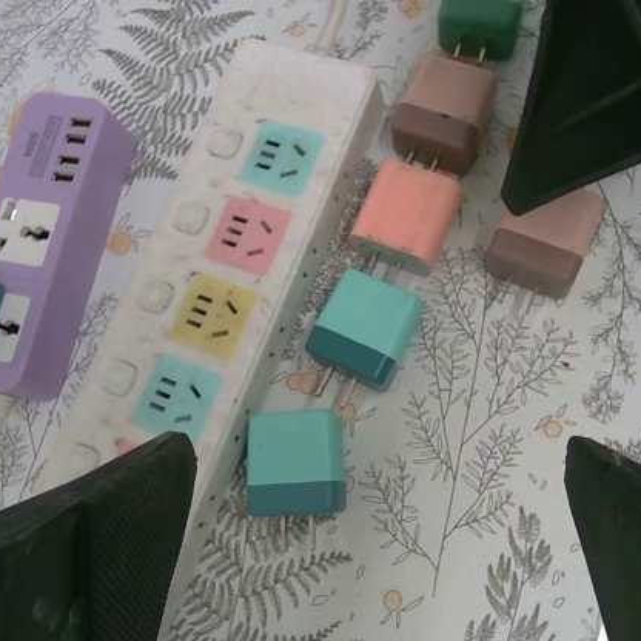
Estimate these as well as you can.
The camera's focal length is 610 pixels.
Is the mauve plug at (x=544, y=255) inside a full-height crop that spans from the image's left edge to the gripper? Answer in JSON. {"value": "no"}
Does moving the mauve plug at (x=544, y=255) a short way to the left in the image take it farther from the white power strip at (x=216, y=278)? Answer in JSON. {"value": "no"}
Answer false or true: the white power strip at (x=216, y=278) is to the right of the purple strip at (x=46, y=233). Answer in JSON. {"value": "true"}
